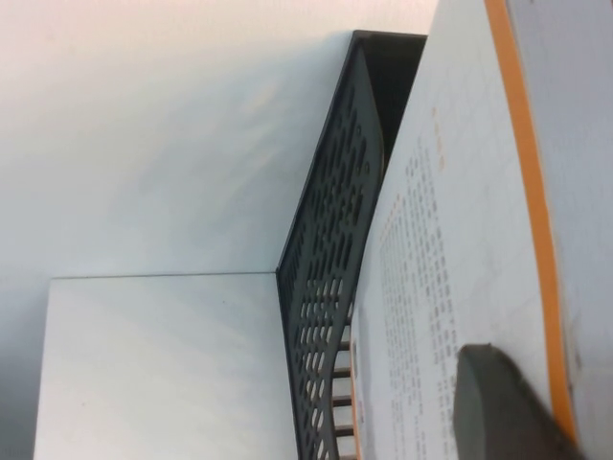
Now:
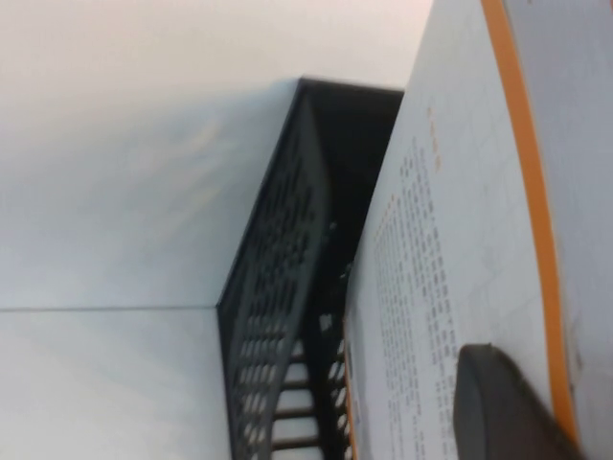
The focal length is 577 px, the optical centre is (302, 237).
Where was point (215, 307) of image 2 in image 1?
[275, 271]
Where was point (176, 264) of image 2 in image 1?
[238, 228]
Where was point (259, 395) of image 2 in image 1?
[318, 353]
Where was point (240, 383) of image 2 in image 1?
[301, 343]
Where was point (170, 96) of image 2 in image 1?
[226, 55]
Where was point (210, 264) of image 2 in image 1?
[270, 229]
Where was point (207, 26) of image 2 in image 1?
out of view
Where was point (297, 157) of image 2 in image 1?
[352, 112]
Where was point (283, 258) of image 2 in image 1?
[339, 214]
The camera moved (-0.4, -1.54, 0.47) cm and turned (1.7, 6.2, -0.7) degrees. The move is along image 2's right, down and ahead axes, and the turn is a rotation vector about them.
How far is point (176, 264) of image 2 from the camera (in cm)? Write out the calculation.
Same point in image 1: (238, 228)
Lens distortion: small
With the camera's turn undone = (238, 228) rotated by (-1.7, -6.2, 0.7) degrees = (174, 244)
Shift in y = 244 - 264 = -20 px
Pixels from centre = 244 - 237 = 7 px
Depth = (focal length * move down - pixels from centre * move ahead) / shift = (577 * (-1.54) - 7 * 0.47) / (-20) = (-888.58 - 3.29) / (-20) = -891.87 / (-20) = 44.6 cm
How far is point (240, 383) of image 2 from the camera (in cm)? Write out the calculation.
Same point in image 1: (301, 343)
Lens distortion: small
With the camera's turn undone = (301, 343) rotated by (-1.7, -6.2, 0.7) degrees = (237, 361)
Shift in y = 361 - 383 = -22 px
Pixels from centre = 361 - 237 = 124 px
Depth = (focal length * move down - pixels from centre * move ahead) / shift = (577 * (-1.54) - 124 * 0.47) / (-22) = (-888.58 - 58.28) / (-22) = -946.86 / (-22) = 43.0 cm
